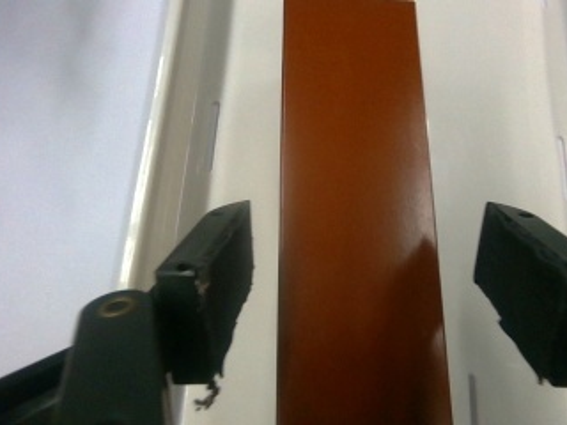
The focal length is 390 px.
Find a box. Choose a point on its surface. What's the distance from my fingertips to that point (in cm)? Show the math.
Where the fingertips would meet: at (357, 234), depth ≈ 11.2 cm
Box: at (355, 220), depth ≈ 11.5 cm
Ahead = object depth - fingertip depth = 11.5 - 11.2 = 0.3 cm
Right of the fingertips ≈ 0.0 cm
Down from the fingertips ≈ -0.4 cm
Total distance = √(ahead² + right² + down²) = √(0.3² + 0.0² + (-0.4)²) = 0.5 cm
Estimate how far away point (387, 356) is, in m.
0.11
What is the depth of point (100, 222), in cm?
16.3
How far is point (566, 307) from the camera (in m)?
0.07
